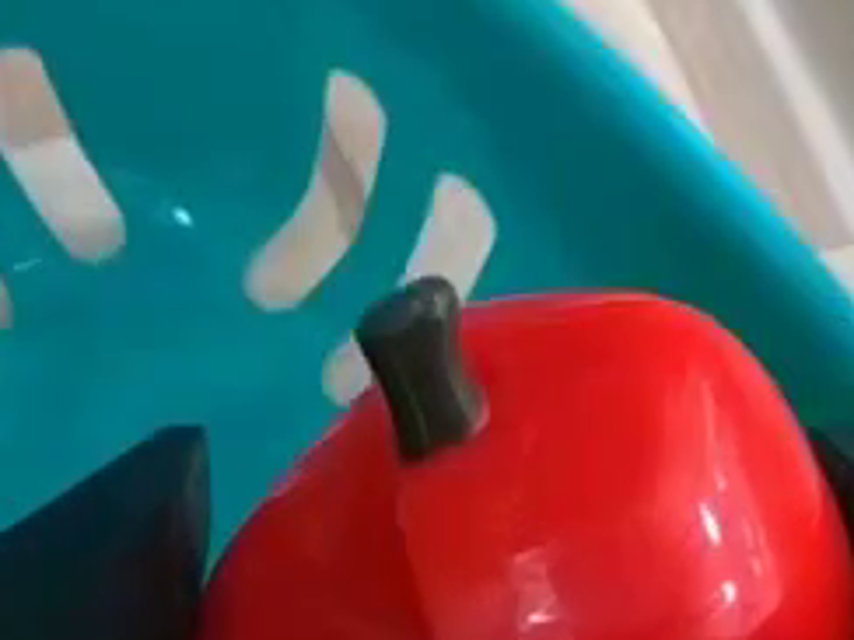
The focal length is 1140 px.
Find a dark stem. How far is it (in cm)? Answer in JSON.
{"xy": [425, 368], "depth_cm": 8.1}
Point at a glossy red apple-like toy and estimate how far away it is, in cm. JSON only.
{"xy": [519, 603], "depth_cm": 7.5}
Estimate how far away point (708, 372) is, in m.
0.09
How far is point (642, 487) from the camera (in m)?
0.08
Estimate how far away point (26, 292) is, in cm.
22.8
